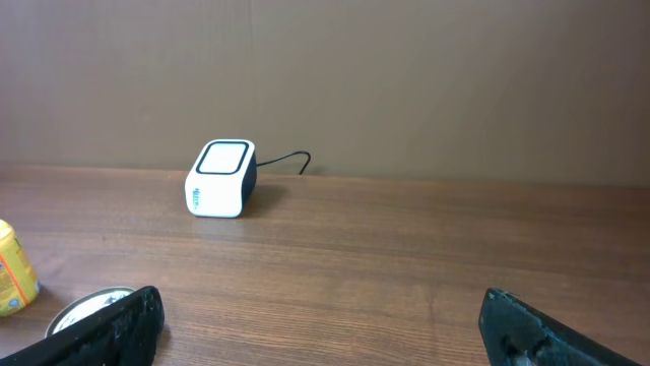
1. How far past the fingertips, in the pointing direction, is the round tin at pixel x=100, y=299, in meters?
0.162m.
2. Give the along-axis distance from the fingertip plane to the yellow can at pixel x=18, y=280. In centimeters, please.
19.1cm.
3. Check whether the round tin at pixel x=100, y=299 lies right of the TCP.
No.
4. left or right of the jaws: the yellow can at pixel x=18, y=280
Left.
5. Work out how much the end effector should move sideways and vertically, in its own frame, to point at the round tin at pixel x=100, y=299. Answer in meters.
Left by 0.212m / down by 0.159m.
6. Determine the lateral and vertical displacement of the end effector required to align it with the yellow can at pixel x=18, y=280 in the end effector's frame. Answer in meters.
Left by 0.315m / down by 0.162m.
